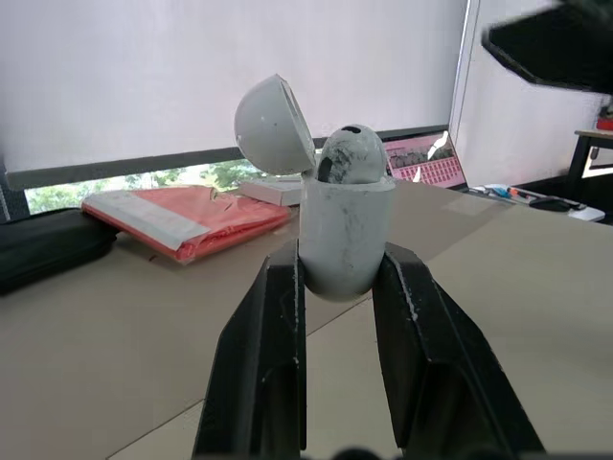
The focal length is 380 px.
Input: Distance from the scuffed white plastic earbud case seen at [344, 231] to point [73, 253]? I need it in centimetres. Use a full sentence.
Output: The estimated distance from the scuffed white plastic earbud case seen at [344, 231] to point [73, 253] is 37.4 cm.
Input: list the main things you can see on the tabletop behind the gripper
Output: red plastic-wrapped packet, black pouch, white box, pink desk calendar
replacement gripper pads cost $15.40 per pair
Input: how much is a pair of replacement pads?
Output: A pair of replacement gripper pads costs $15.40.
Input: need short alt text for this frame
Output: Black gripper holding a small open white case above a table
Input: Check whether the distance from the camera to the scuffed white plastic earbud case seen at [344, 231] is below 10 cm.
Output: yes
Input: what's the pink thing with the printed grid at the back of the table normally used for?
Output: checking dates
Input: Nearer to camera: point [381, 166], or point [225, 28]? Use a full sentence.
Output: Looking at point [381, 166] and point [225, 28], what sits nearer the lens is point [381, 166].
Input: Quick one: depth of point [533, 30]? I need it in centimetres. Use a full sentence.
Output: The picture puts point [533, 30] at a depth of 14.3 cm.
